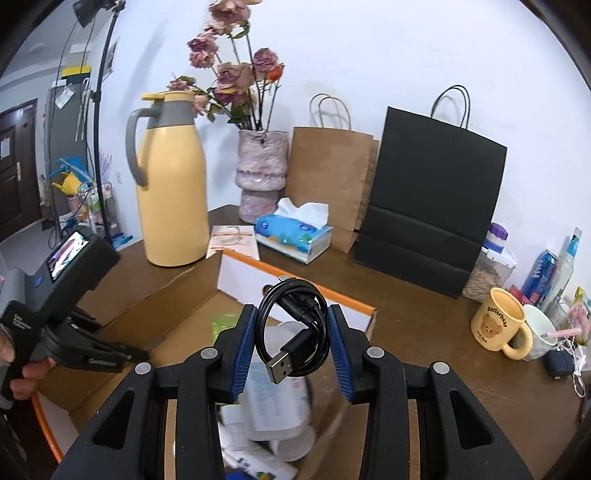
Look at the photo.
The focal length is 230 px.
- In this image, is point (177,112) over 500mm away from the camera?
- no
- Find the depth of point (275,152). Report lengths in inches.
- 18.9in
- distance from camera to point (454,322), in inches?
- 12.3in
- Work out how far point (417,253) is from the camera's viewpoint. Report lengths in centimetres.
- 38.9cm
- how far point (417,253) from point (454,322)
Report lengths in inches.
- 5.9in
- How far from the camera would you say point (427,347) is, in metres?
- 0.267m
